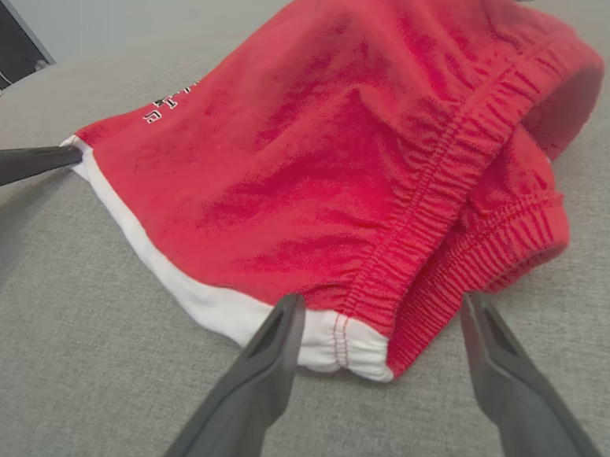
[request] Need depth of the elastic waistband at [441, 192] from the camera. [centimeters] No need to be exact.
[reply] 12 centimeters
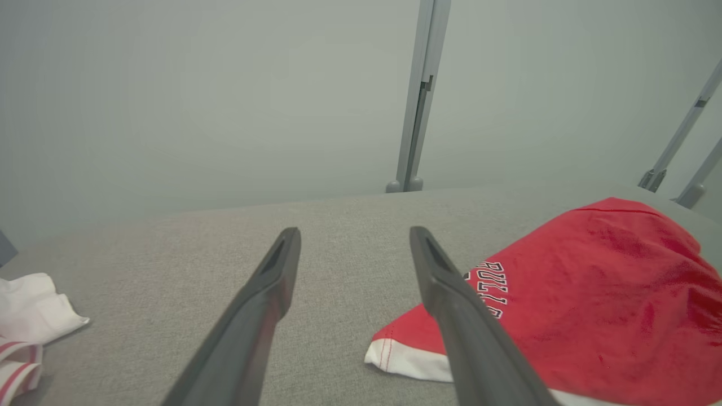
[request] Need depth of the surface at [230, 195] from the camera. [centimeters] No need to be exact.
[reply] 66 centimeters
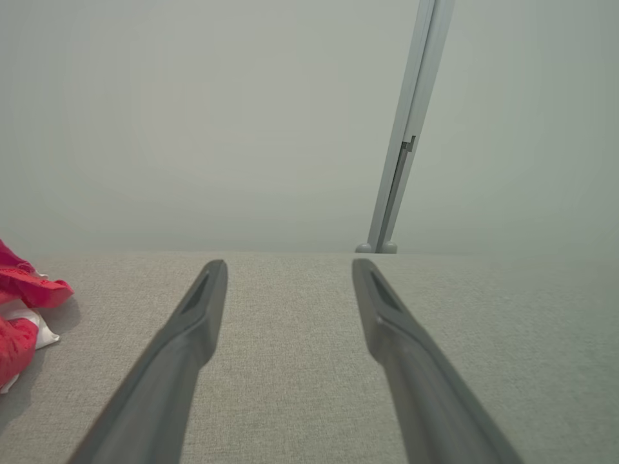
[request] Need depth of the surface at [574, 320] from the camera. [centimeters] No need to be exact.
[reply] 36 centimeters
